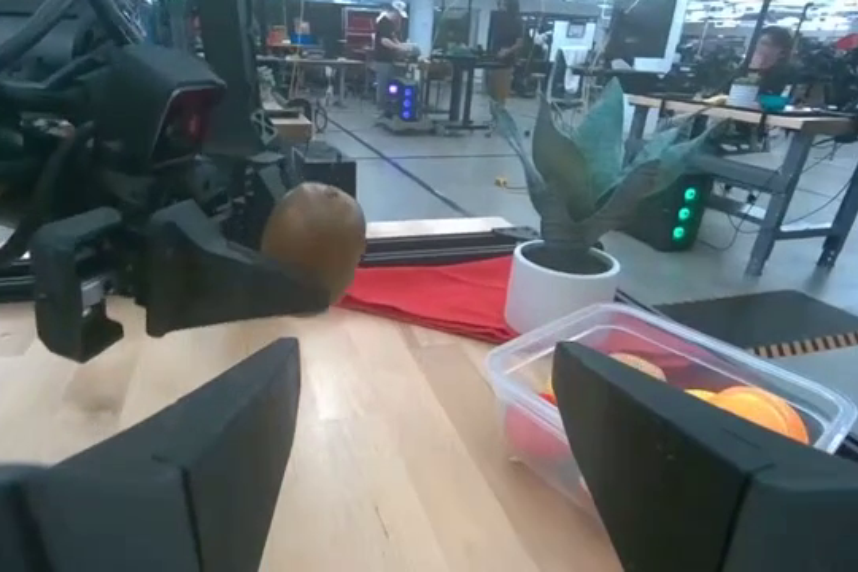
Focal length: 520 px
so is the container at <703, 364> left of the tool tip or what
(Y/N)

N

What is the remaining forward travel for the fingers to reach the container at <703, 364>?

235 millimeters

How much farther forward along the gripper's pointing direction is the fruit at <313, 231> than the fingertips?

131 millimeters

The gripper must shift which way to line up with the fruit at <313, 231>, left or right?

left

